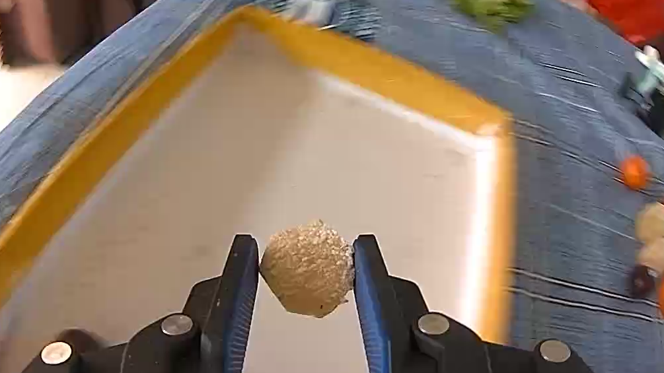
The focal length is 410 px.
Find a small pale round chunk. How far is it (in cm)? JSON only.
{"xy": [305, 267], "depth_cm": 11.0}
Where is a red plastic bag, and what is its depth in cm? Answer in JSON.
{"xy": [643, 10], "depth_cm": 90.2}
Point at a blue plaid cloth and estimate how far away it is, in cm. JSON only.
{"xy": [555, 70], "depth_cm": 43.6}
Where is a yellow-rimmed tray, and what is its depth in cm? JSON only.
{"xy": [275, 123], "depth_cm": 28.5}
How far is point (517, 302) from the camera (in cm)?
22.4
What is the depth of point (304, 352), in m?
0.184
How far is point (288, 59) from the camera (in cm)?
32.4
